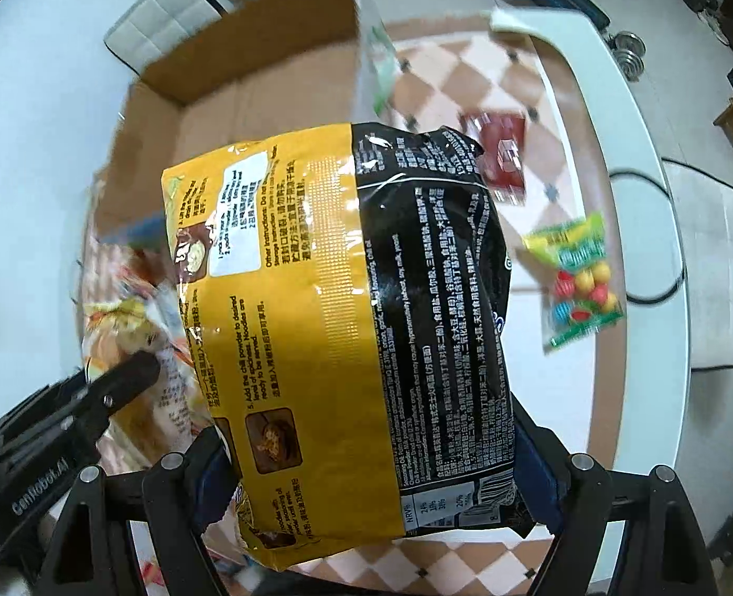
Prompt: Is the spot at [330, 46] in excess of 200 millimetres from the lens? (yes/no)
Response: Yes

Prompt: The spot at [192, 68] and the spot at [448, 288]: which one is nearer to the camera? Tell me briefly.
Response: The spot at [448, 288] sits closer.

Prompt: Can you measure the spot at [192, 68] to the spot at [339, 199], in millimeters? No need to be exact. Tell me briefly.
Response: roughly 444 millimetres

Prompt: The spot at [339, 199]: less than 40 millimetres from camera? (yes/no)
Response: No

Prompt: How far into the scene is the spot at [563, 428], counting from the camera, in millimeters? No need to be exact. Tell me briefly.
Response: Somewhere near 230 millimetres.

Prompt: Tell me the distance between the spot at [448, 288] and the spot at [536, 145]. Give it in millimeters. No need to be exact. Tell me briefly.
Response: About 238 millimetres apart.

